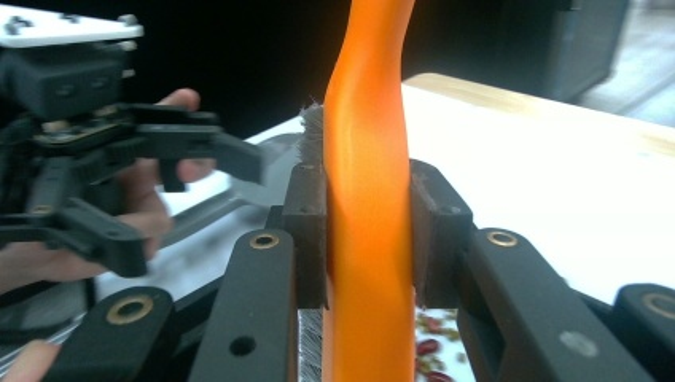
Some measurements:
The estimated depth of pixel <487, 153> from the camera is 37.8 cm.
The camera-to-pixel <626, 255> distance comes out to 24.8 cm.
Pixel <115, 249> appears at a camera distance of 13.8 cm.
